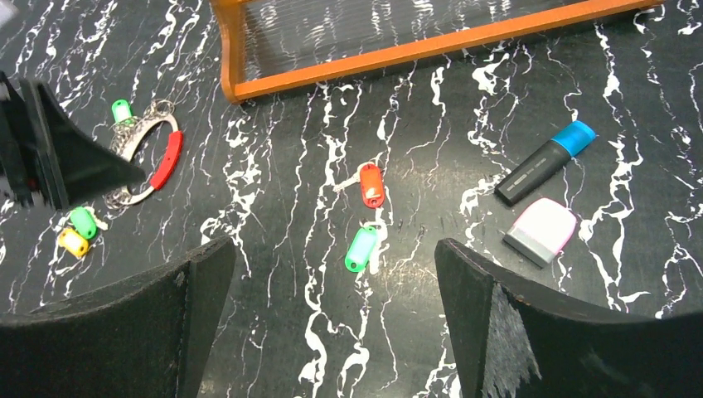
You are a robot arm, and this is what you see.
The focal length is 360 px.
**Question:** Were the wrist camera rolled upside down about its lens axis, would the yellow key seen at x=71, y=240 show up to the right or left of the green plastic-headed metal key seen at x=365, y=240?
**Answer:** right

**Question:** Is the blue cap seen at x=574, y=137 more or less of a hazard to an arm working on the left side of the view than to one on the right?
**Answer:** less

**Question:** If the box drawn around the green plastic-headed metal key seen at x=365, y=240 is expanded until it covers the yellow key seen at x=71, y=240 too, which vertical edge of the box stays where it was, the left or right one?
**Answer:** right

